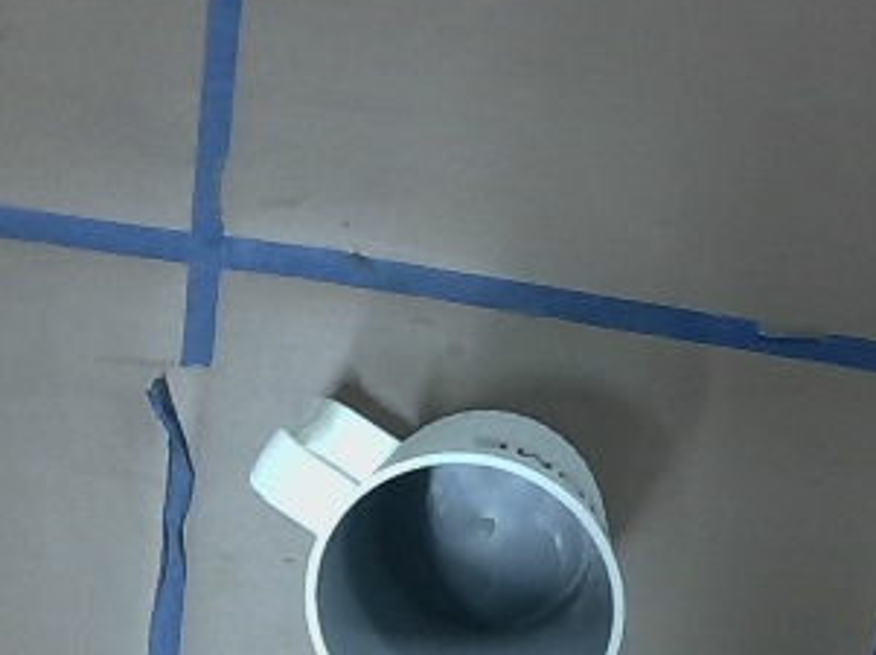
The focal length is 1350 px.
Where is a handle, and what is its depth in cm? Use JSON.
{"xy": [309, 473], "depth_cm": 35.9}
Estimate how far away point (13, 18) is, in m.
0.41
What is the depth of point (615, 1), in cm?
41.0
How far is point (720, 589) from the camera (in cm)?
45.2
